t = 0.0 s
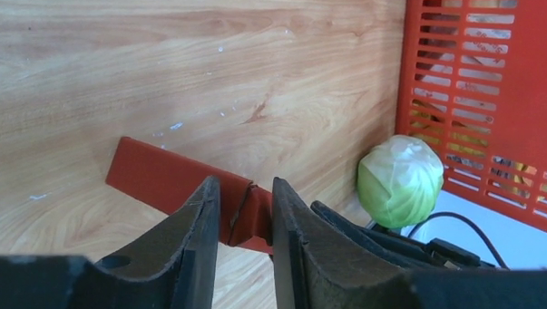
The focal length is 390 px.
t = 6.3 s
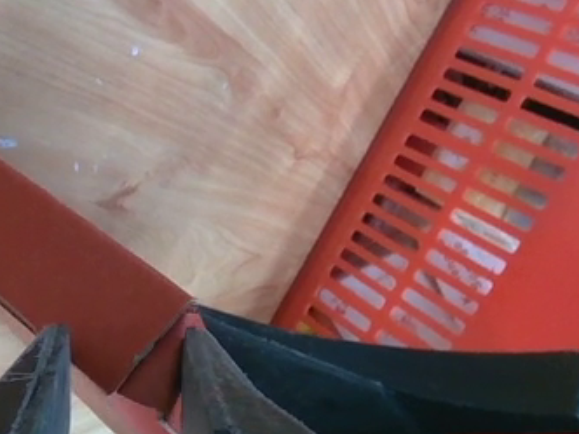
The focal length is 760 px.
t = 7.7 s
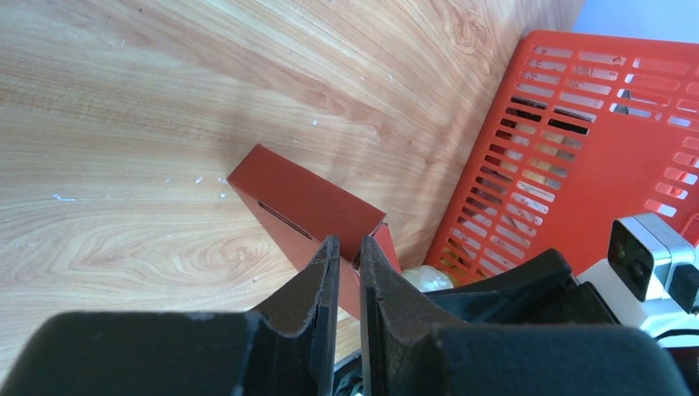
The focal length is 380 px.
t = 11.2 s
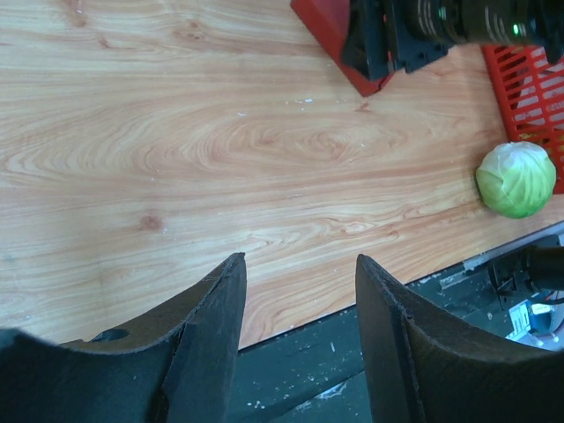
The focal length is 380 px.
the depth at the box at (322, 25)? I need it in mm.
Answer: 386 millimetres
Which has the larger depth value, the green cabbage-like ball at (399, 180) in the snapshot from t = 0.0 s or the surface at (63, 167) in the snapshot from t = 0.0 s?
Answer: the green cabbage-like ball at (399, 180) in the snapshot from t = 0.0 s
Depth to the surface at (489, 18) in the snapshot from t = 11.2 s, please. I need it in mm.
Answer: 230 millimetres
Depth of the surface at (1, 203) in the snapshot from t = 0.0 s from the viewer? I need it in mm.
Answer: 149 millimetres
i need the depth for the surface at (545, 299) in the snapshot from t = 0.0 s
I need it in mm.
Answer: 33 millimetres
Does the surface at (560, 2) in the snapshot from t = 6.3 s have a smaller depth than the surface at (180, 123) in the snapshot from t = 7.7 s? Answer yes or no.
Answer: no
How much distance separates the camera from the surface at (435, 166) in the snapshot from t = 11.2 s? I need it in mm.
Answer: 474 millimetres
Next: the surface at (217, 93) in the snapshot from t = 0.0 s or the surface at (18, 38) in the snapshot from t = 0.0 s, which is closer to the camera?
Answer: the surface at (18, 38) in the snapshot from t = 0.0 s
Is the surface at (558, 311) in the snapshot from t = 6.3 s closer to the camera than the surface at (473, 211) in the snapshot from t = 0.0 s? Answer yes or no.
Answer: yes
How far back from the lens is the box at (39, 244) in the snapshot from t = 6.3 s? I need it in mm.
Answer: 158 millimetres
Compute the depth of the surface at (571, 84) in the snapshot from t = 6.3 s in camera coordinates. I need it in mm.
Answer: 485 millimetres
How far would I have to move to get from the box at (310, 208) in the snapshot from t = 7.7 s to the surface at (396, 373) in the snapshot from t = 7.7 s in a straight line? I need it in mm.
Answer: 114 millimetres
